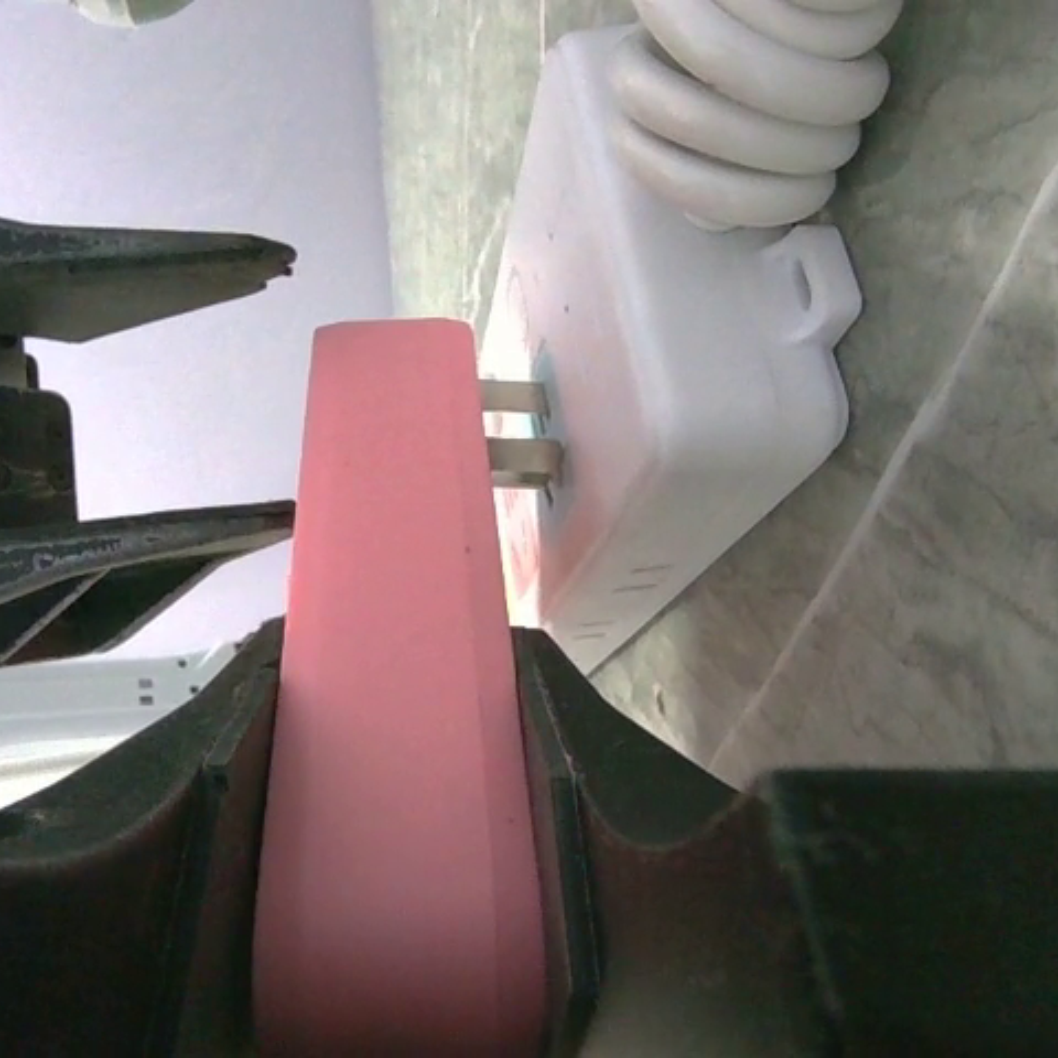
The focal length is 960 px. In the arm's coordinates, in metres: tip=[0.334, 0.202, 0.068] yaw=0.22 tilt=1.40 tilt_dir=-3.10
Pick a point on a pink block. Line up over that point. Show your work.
Pink block: pixel (397, 926)
Going straight down, the gripper lands at: (802, 595)
Gap right in the image ≈ 0.056 m (as if seen from straight overhead; perspective puts the point's pixel left of the landing spot)
Gap up in the image ≈ 0.020 m (as if seen from straight overhead; perspective puts the point's pixel below the landing spot)
Image right, in the arm's axes = (cos(yaw), sin(yaw)) = (cos(0.22), sin(0.22)) = (0.976, 0.218)
Image up, in the arm's axes = (-sin(yaw), cos(yaw)) = (-0.218, 0.976)
Move = gap right · image right + gap up · image up = 0.056 · (0.976, 0.218) + 0.020 · (-0.218, 0.976) = (0.050, 0.032) m
New position = tip + move = (0.334, 0.202) + (0.050, 0.032) = (0.384, 0.234) m
Distance to move = √(0.050² + 0.032²) = 0.059 m
Lined up already (within 0.02 m)? 0.059 ≥ 0.02, so no
